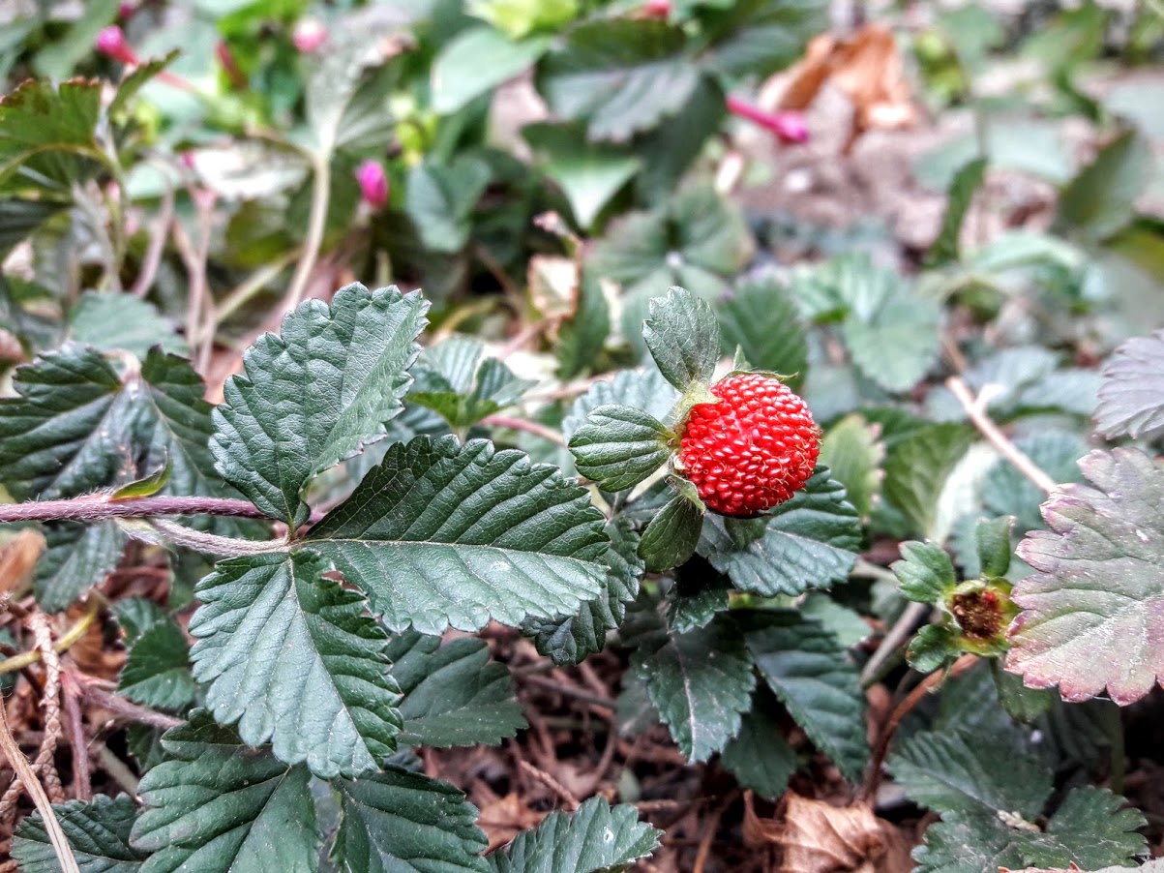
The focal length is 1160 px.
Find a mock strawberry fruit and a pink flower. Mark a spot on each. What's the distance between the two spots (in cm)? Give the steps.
Mock strawberry fruit: pixel (749, 445), depth: about 10.0 cm
Pink flower: pixel (772, 120), depth: about 20.0 cm
Difference in the image plane: about 5.8 cm
Depth difference = 20.0 - 10.0 = 10.0 cm
Straight-line distance = sqrt(difference in the image plane^2 + depth difference^2) = sqrt(5.8^2 + 10.0^2) = 11.6 cm
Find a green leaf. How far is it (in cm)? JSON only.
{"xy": [465, 537], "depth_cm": 10.4}
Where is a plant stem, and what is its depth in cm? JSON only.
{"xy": [313, 229], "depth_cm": 17.4}
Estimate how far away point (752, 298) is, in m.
0.14
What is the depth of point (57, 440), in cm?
12.1
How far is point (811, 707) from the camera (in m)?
0.12
